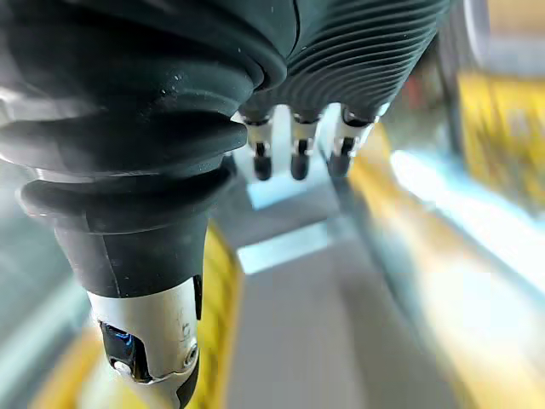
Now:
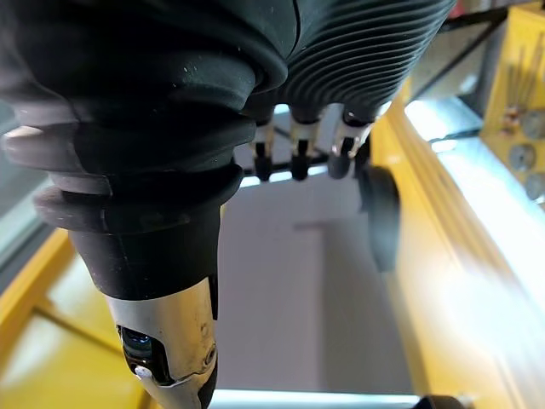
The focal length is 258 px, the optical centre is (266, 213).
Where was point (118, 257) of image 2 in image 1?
on the gripper
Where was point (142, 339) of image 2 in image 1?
on the gripper
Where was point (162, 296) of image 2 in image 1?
on the gripper
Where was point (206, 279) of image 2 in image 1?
on the gripper
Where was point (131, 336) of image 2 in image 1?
on the gripper
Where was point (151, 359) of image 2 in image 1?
on the gripper
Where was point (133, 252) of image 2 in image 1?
on the gripper
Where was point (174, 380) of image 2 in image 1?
on the gripper
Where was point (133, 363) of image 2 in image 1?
on the gripper
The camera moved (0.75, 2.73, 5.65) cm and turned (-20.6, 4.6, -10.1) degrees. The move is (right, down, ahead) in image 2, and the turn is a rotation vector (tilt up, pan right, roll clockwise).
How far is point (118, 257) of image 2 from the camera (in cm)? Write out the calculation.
Same point in image 1: it moves with the camera, so can't triangulate
Estimated depth ≈ 6.2 cm
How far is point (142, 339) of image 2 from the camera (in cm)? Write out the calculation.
Same point in image 1: it moves with the camera, so can't triangulate
Estimated depth ≈ 7.3 cm
